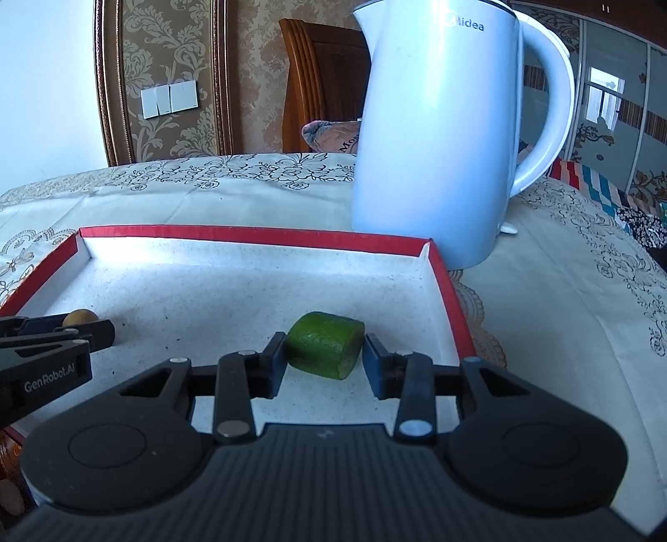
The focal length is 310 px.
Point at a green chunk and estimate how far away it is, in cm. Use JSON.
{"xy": [325, 343], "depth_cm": 12.7}
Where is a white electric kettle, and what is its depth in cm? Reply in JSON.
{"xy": [436, 172], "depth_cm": 22.3}
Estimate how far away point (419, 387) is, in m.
0.073
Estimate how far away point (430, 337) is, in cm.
18.5
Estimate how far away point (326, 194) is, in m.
0.366
